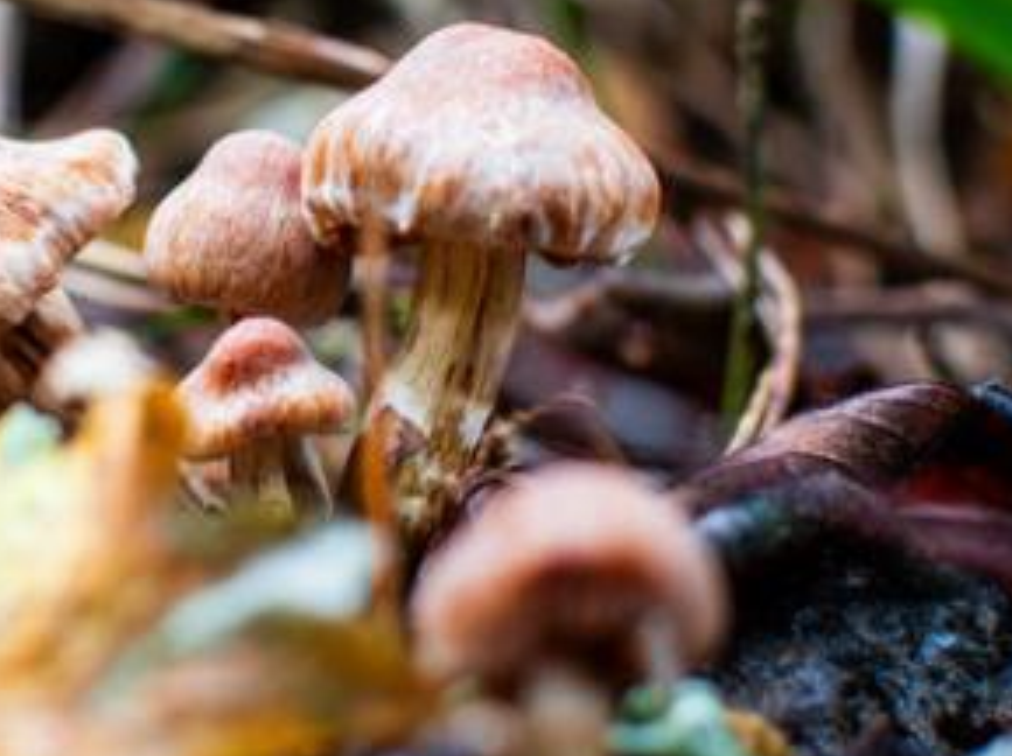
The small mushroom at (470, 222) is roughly 0.9 inches across.
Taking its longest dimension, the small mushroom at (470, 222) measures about 1.4 inches.
